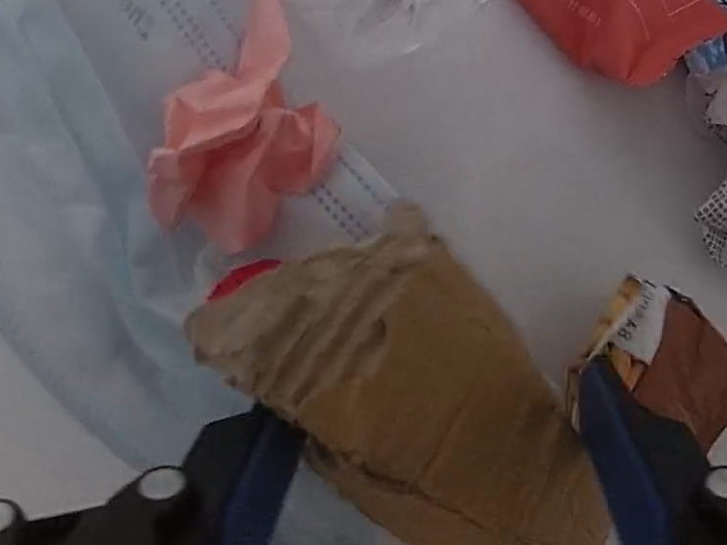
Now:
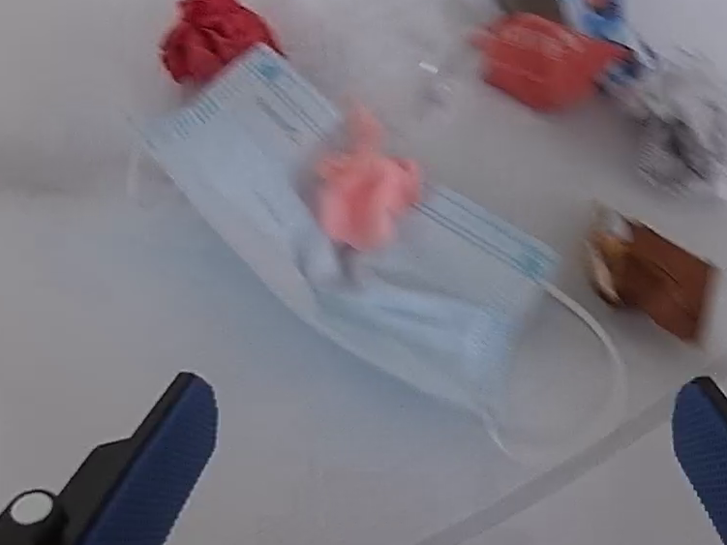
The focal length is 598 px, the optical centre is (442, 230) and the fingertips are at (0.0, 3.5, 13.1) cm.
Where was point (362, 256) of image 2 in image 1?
[207, 248]
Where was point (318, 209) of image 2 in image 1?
[149, 158]
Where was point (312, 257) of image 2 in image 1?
[124, 233]
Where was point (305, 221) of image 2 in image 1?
[125, 172]
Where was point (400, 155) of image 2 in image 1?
[311, 94]
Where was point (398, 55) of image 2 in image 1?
out of view
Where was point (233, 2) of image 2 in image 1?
out of view
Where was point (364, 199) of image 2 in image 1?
[227, 159]
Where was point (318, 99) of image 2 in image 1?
out of view
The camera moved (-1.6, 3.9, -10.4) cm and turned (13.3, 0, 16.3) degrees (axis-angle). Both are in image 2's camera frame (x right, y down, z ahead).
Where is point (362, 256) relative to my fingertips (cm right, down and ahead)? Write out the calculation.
In image 1: (207, 248)
Lens distortion: small
With the camera's turn undone = (207, 248) rotated by (-13.3, 0, -16.3) degrees = (231, 458)
Shift in y = 458 - 256 = 202 px
Pixels from centre = 458 - 230 = 228 px
Depth = (focal length × move down - pixels from centre × move ahead) / shift = (598 × 3.9 - 228 × (-10.4)) / 202 = (2332.2 - (-2371.2)) / 202 = 4703.4 / 202 = 23.3 cm
Right of the camera = (x - centre x) × depth / focal length = (362 - 442) × 23.3 / 598 = -3.1 cm
Down from the camera = (y - centre y) × depth / focal length = (256 - 230) × 23.3 / 598 = 1.0 cm
From the fingertips = (right, down, depth) - fingertips = (-3.1, 1.0, 23.3) - (0.0, 3.5, 13.1) = (-3.1, -2.5, 10.2) cm
Between the fingers? no
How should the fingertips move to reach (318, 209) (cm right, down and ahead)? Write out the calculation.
In image 1: (149, 158)
Lens distortion: large, but it mostly cancels out here
With the camera's turn undone = (149, 158) rotated by (-13.3, 0, -16.3) degrees = (156, 382)
Shift in y = 382 - 209 = 173 px
Pixels from centre = 382 - 230 = 152 px
Depth = (focal length × move down - pixels from centre × move ahead) / shift = (598 × 3.9 - 152 × (-10.4)) / 173 = (2332.2 - (-1580.8)) / 173 = 3913 / 173 = 22.6 cm
Right of the camera = (x - centre x) × depth / focal length = (318 - 442) × 22.6 / 598 = -4.7 cm
Down from the camera = (y - centre y) × depth / focal length = (209 - 230) × 22.6 / 598 = -0.8 cm
From the fingertips = (right, down, depth) - fingertips = (-4.7, -0.8, 22.6) - (0.0, 3.5, 13.1) = (-4.7, -4.3, 9.5) cm
Between the fingers? no
